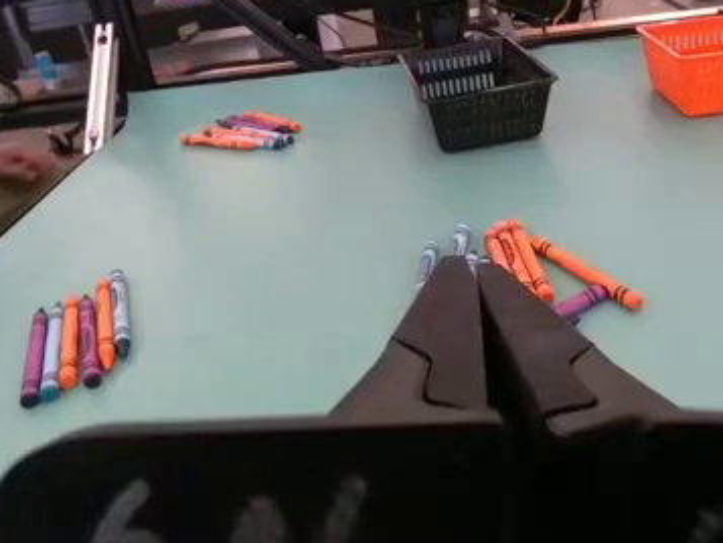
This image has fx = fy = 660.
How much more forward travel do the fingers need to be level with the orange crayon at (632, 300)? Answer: 20.8 centimeters
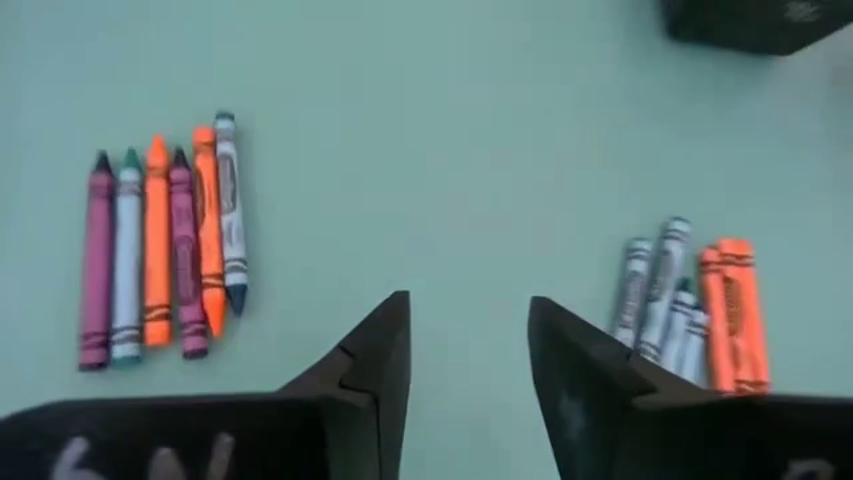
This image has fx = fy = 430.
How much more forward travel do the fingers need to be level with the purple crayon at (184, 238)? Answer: 6.7 centimeters
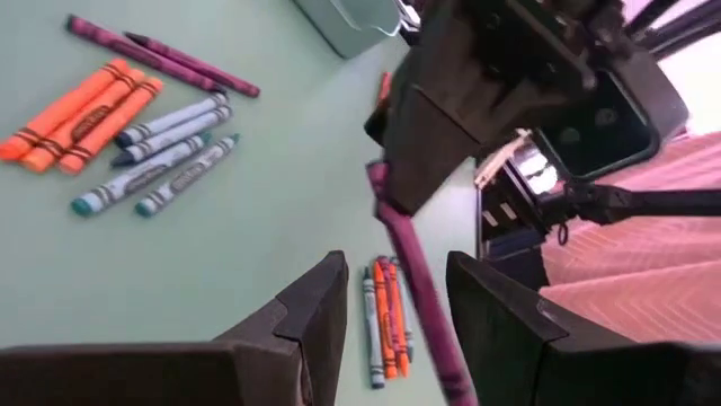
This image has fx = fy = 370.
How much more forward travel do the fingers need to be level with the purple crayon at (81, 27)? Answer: 12.6 centimeters
